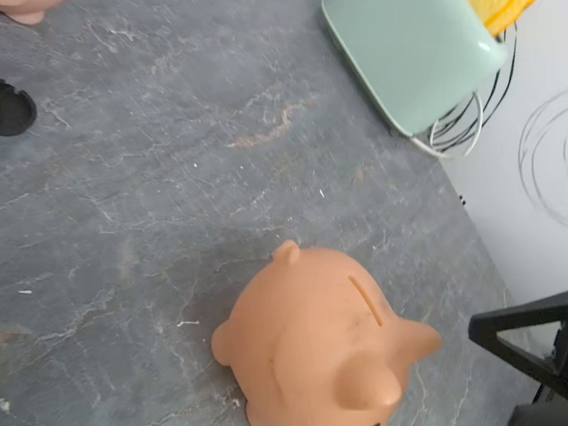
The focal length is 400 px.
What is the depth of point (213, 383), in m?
0.259
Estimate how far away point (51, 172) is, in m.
0.247
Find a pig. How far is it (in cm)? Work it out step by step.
Location: (317, 348)
Edges: (238, 298), (395, 408)
Size in pixels = √((395 - 238)² + (408 - 298)²) = 192 px
Actual size ≈ 10.3 cm
Depth = focal length × actual size / size in pixels = 400 × 10.3 / 192 = 21.5 cm
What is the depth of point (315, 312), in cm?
21.6
